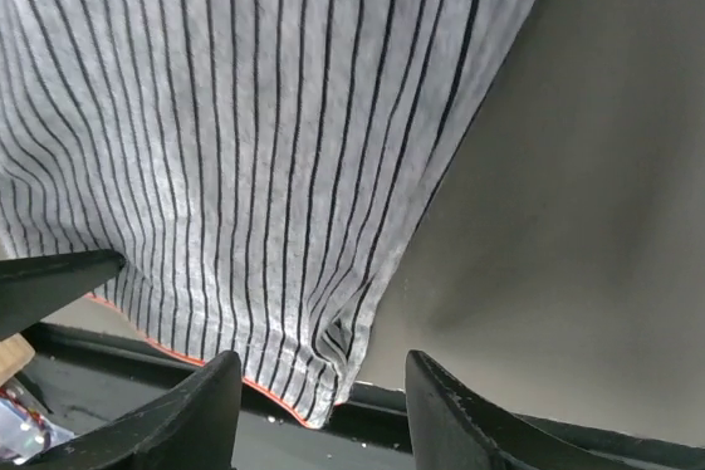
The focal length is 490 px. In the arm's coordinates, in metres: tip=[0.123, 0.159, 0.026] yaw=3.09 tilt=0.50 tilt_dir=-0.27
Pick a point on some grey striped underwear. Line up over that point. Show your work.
Grey striped underwear: pixel (253, 140)
Going straight down, the gripper lands at: (342, 330)
Error right in the picture ≈ -0.030 m
Error up in the picture ≈ 0.057 m
Picture right, in the arm's axes = (cos(yaw), sin(yaw)) = (cos(3.09), sin(3.09)) = (-0.999, 0.052)
Picture up, in the arm's axes = (-sin(yaw), cos(yaw)) = (-0.052, -0.999)
Move = error right × picture right + error up × picture up = -0.030 × (-0.999, 0.052) + 0.057 × (-0.052, -0.999) = (0.027, -0.059) m
New position = tip + move = (0.123, 0.159) + (0.027, -0.059) = (0.150, 0.100) m
Distance to move = √(0.027² + (-0.059)²) = 0.065 m
Lined up before the move (within 0.02 m)? 0.065 ≥ 0.02, so no
